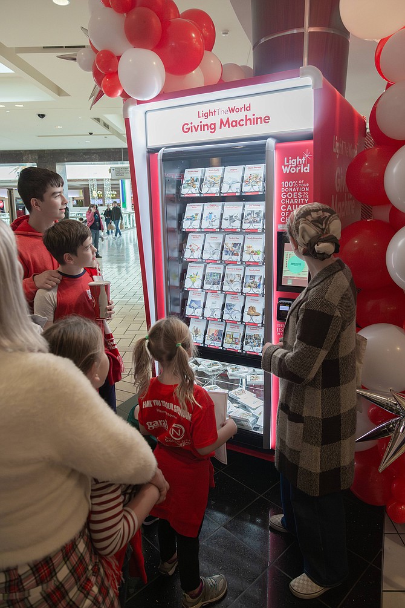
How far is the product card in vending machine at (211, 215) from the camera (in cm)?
276.6
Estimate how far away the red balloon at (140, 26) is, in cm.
233.4
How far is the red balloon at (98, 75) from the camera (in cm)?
289.1
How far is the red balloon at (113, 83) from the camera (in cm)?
277.3
